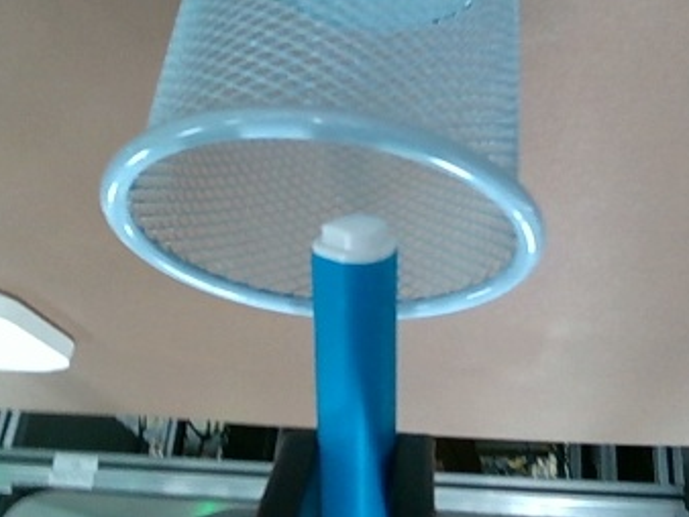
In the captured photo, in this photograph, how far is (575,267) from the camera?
38.3 cm

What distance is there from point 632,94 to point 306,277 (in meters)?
0.130

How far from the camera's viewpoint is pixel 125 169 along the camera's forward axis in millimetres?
144

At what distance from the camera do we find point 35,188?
363mm

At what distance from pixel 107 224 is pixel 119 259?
41 mm

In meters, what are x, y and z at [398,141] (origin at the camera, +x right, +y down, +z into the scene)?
(0.009, -0.019, 0.128)

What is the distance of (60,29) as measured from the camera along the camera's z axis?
25.6 cm

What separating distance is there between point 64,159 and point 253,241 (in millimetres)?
170

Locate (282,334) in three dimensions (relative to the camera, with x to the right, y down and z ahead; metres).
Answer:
(-0.039, 0.049, 0.521)

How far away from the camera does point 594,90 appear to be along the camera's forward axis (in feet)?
0.834

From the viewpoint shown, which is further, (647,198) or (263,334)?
(263,334)

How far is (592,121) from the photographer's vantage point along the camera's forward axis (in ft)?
0.886

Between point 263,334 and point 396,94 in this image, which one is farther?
point 263,334

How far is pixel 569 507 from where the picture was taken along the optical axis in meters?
1.233

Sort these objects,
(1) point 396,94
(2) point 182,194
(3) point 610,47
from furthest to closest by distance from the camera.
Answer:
(3) point 610,47, (2) point 182,194, (1) point 396,94

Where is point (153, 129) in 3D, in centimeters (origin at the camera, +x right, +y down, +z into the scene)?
(-3.2, -2.2, 13.6)

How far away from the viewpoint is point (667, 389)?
551 millimetres

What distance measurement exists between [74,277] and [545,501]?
3.214ft

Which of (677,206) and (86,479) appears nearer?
(677,206)

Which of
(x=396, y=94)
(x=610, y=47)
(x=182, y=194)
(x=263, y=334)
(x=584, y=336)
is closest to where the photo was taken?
(x=396, y=94)

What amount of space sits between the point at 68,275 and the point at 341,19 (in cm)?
36.1

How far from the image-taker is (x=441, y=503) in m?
1.260

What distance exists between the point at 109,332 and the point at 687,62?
16.78 inches
